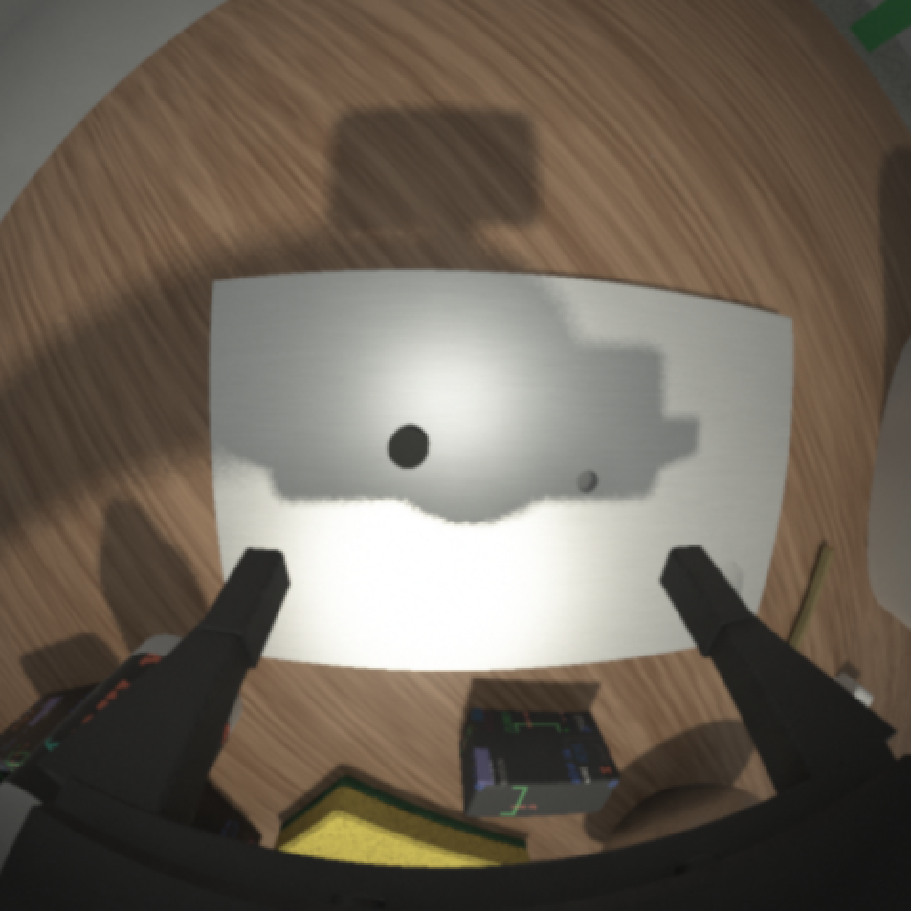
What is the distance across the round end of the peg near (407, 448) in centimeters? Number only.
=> 1.1
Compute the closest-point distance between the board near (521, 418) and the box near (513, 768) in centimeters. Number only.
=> 2.5
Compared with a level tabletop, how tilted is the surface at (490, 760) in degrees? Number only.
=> 90
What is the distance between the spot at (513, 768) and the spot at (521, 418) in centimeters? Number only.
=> 11.5
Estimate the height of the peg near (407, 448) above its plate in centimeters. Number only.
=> 1.3
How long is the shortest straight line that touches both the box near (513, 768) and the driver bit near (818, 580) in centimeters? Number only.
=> 10.4
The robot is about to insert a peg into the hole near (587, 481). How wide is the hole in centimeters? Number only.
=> 0.7
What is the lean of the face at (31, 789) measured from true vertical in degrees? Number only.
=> 1
